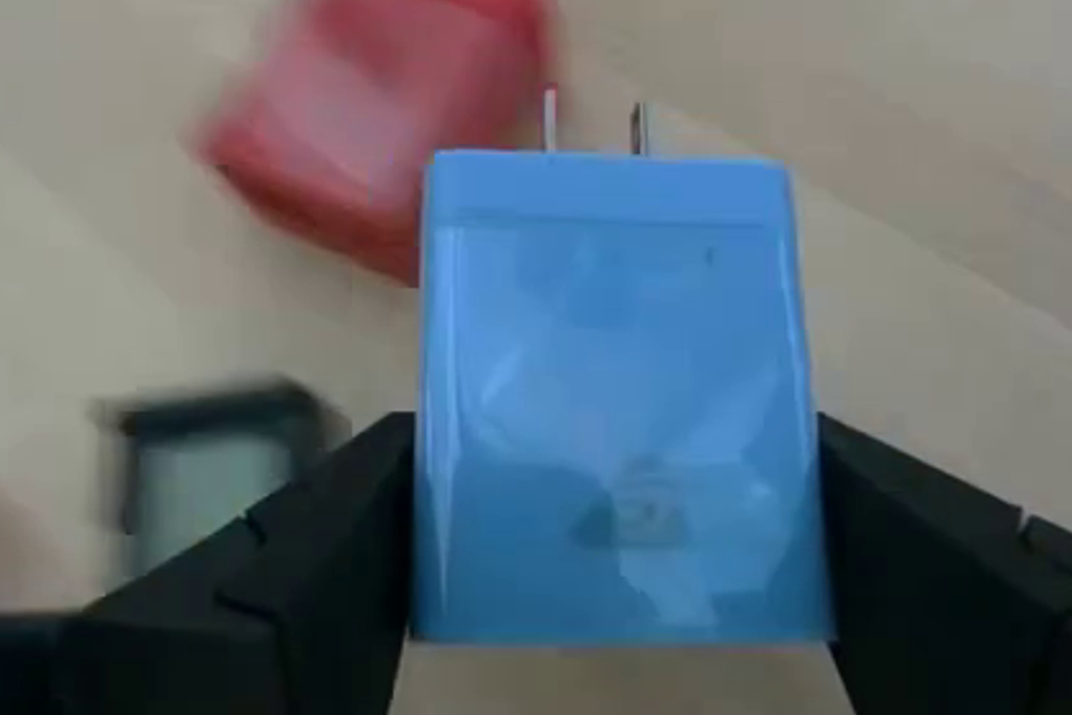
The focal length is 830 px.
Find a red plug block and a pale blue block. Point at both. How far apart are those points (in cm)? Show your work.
Red plug block: at (404, 70), depth ≈ 14.5 cm
Pale blue block: at (615, 456), depth ≈ 8.6 cm
Offset in the image plane ≈ 6.4 cm
Depth offset = 14.5 − 8.6 = 5.9 cm
Straight-line distance = √(offset in the image plane² + depth offset²) = √(6.4² + 5.9²) = 8.7 cm
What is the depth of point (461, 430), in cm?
8.6
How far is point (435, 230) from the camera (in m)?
0.09
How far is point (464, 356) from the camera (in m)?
0.09
